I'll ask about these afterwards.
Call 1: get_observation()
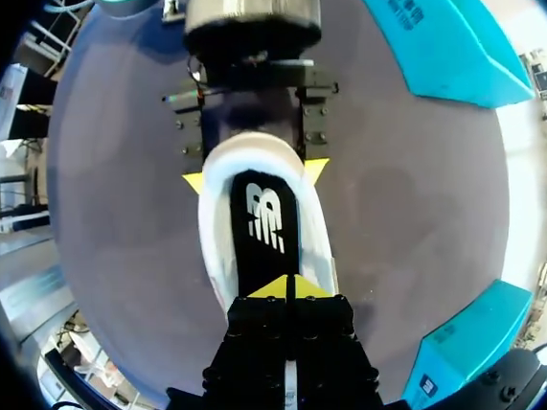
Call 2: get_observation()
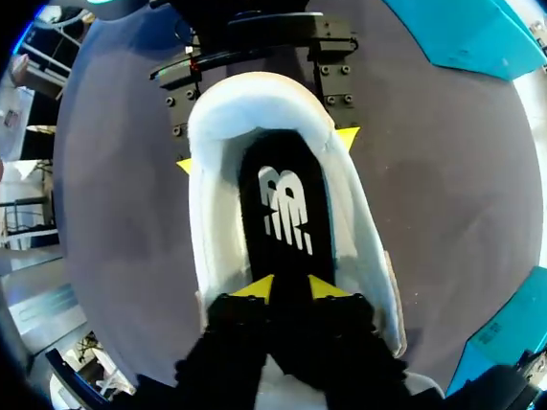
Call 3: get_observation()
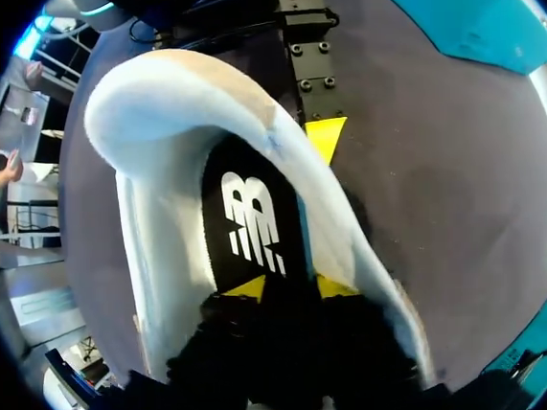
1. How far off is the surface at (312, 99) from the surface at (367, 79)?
Roughly 8.9 cm
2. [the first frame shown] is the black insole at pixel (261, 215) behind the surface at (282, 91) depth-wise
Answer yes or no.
No
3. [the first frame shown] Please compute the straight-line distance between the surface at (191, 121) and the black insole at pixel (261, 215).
Roughly 9.4 cm
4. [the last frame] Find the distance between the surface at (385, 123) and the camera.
Roughly 12.4 cm
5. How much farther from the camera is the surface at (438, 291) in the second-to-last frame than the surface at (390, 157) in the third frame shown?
3.1 cm
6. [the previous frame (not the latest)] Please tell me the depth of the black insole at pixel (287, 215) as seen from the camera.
Roughly 12.3 cm
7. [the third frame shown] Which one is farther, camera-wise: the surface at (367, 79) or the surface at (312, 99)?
The surface at (367, 79)
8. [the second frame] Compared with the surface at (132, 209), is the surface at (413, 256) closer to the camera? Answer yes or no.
Yes
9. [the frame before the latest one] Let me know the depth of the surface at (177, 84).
Roughly 9.8 cm
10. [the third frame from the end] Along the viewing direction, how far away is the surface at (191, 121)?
Roughly 13.3 cm
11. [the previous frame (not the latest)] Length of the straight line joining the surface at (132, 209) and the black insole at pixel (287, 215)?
Roughly 17.6 cm
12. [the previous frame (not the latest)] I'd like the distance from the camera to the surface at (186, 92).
Roughly 10.2 cm
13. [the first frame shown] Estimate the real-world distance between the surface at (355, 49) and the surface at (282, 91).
Roughly 12.8 cm
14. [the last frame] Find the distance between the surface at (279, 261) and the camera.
Roughly 11.0 cm
